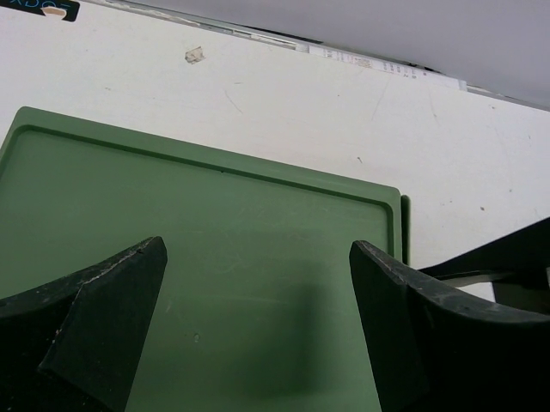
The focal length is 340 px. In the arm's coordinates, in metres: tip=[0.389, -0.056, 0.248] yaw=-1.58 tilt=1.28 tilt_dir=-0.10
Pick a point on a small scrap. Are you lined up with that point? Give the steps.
Small scrap: at (194, 55)
Where the gripper would land if it went straight down: (249, 254)
Error right in the image ≈ -0.036 m
Error up in the image ≈ 0.323 m
Image right, in the arm's axes = (cos(yaw), sin(yaw)) = (cos(-1.58), sin(-1.58)) = (-0.009, -1.000)
Image up, in the arm's axes = (-sin(yaw), cos(yaw)) = (1.000, -0.009)
Move = error right × image right + error up × image up = -0.036 × (-0.009, -1.000) + 0.323 × (1.000, -0.009) = (0.323, 0.033) m
Goal = tip + move = (0.389, -0.056) + (0.323, 0.033) = (0.712, -0.023) m
Length of the move = √(0.323² + 0.033²) = 0.325 m
Lined up (within 0.02 m)? 0.325 ≥ 0.02, so no
